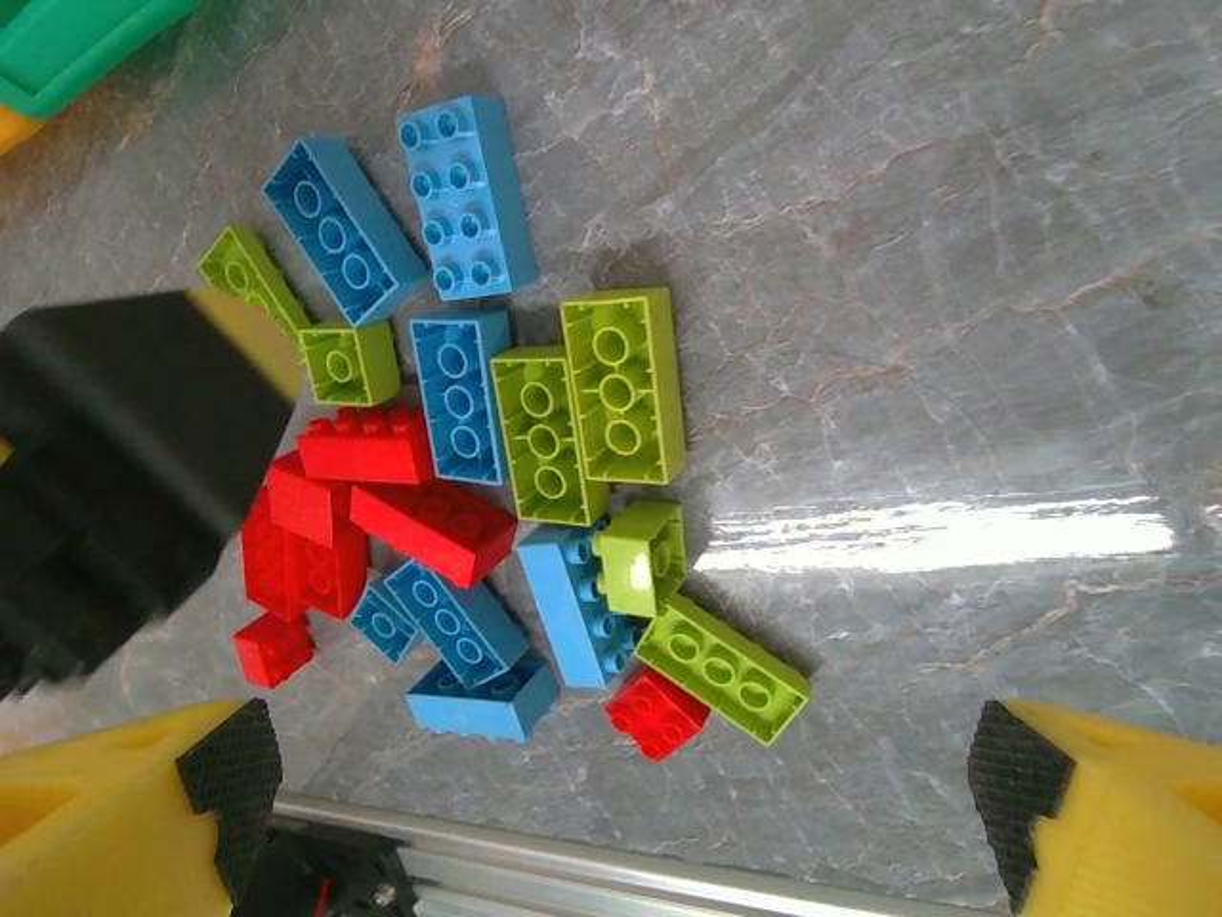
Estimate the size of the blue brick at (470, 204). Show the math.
Physical size ~ 6.3 cm
Edges: (447, 102), (492, 295)
Size in pixels = sqrt((492 - 447)**2 + (295 - 102)**2) = 198 px
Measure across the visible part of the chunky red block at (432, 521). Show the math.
Physical size ~ 6.5 cm
Edges: (364, 485), (502, 559)
Size in pixels = sqrt((502 - 364)**2 + (559 - 485)**2) = 157 px
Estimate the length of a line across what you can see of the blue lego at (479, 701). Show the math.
Physical size ~ 7.0 cm
Edges: (410, 706), (556, 697)
Size in pixels = sqrt((556 - 410)**2 + (706 - 697)**2) = 146 px
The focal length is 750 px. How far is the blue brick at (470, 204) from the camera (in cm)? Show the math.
Distance from the camera = focal length * physical size / size in pixels = 750 * 6.3 / 198 = 23.9 cm
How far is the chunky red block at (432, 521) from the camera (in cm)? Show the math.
Distance from the camera = focal length * physical size / size in pixels = 750 * 6.5 / 157 = 31.1 cm
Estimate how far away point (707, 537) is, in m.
0.283
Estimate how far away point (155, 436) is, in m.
0.156
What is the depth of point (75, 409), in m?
0.151
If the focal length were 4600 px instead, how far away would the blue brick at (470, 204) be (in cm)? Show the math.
Distance from the camera = focal length * physical size / size in pixels = 4600 * 6.3 / 198 = 146.4 cm
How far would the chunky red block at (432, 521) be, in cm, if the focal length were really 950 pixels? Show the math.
Distance from the camera = focal length * physical size / size in pixels = 950 * 6.5 / 157 = 39.3 cm
